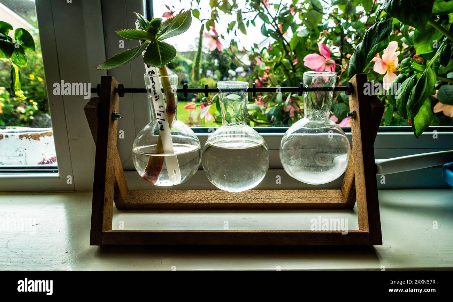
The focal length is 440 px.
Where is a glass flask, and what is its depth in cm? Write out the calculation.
Position in the image: (315, 136)
Edge pixels: (312, 183), (320, 71)
Size in the image = √((320 - 312)² + (183 - 71)²) = 112 px
Actual size ≈ 11.0 cm
Depth = focal length · actual size / size in the image = 440 · 11.0 / 112 = 43.2 cm
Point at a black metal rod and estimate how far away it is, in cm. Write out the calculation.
Position in the image: (250, 89)
Edge pixels: (92, 91), (351, 89)
Size in the image = √((351 - 92)² + (91 - 89)²) = 259 px
Actual size ≈ 27.4 cm
Depth = focal length · actual size / size in the image = 440 · 27.4 / 259 = 46.5 cm
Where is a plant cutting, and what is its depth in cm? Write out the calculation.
Position in the image: (158, 60)
Edge pixels: (153, 18), (160, 184)
Size in the image = √((160 - 153)² + (184 - 18)²) = 166 px
Actual size ≈ 15.5 cm
Depth = focal length · actual size / size in the image = 440 · 15.5 / 166 = 41.1 cm
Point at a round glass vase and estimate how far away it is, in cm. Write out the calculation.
Position in the image: (154, 144)
Edge pixels: (162, 75), (167, 185)
Size in the image = √((167 - 162)² + (185 - 75)²) = 110 px
Actual size ≈ 10.9 cm
Depth = focal length · actual size / size in the image = 440 · 10.9 / 110 = 43.6 cm
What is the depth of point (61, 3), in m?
0.543
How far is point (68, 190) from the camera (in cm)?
61.9
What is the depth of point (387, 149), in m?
0.600
